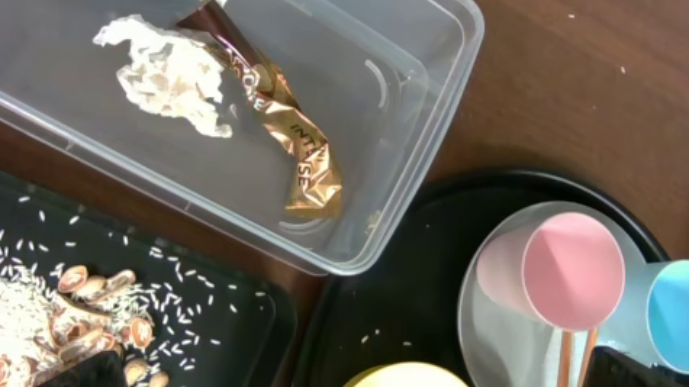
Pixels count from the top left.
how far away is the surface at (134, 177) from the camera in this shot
0.323 meters.
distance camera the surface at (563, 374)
0.359 meters.
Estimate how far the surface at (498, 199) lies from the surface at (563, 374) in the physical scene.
0.148 meters.
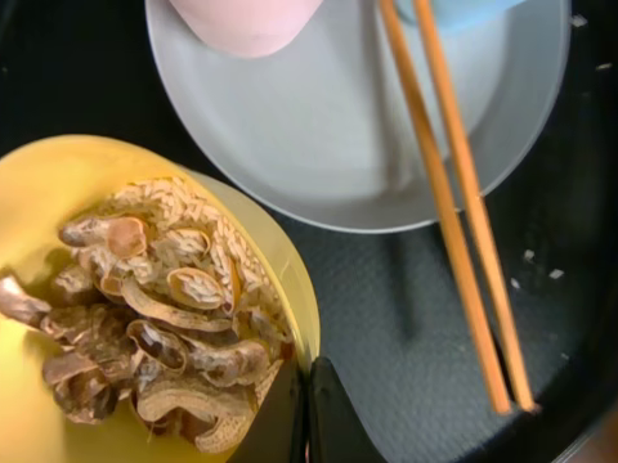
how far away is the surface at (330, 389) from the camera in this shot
0.076 meters.
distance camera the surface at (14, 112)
0.176 meters.
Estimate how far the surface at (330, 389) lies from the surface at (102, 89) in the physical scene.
0.168 meters.
